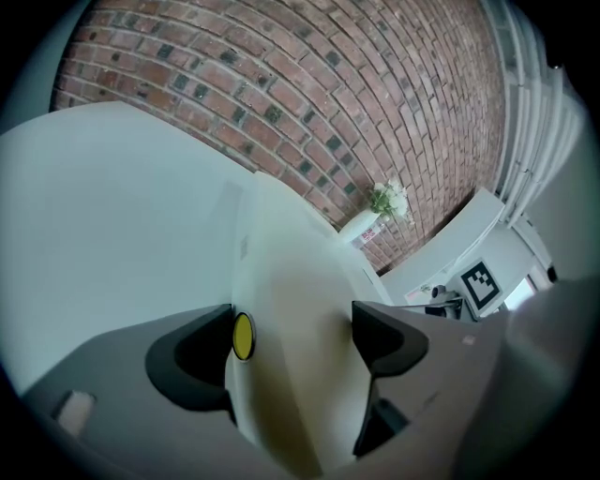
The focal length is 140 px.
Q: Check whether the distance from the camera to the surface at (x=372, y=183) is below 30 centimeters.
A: No
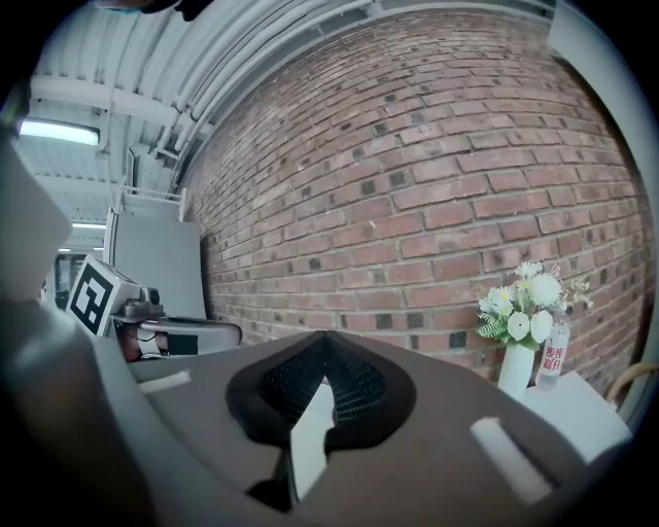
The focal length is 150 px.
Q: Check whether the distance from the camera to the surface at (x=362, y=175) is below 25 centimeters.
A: No
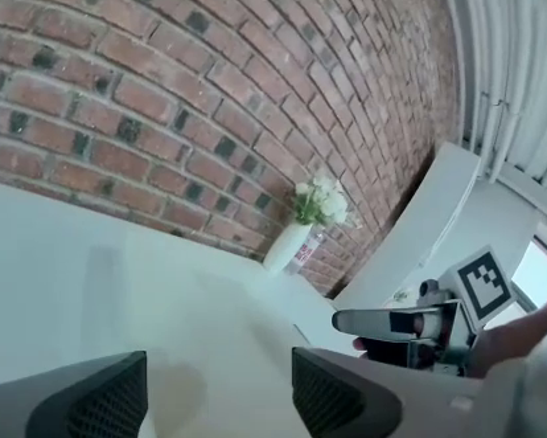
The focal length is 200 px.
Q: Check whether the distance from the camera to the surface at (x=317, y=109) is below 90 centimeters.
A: Yes
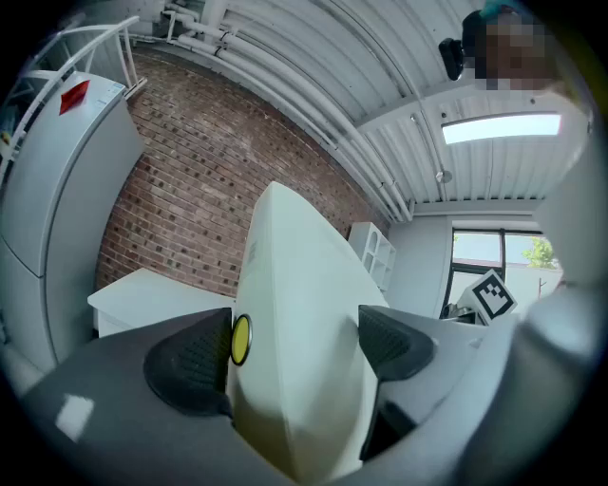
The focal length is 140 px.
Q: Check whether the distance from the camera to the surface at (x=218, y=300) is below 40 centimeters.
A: No
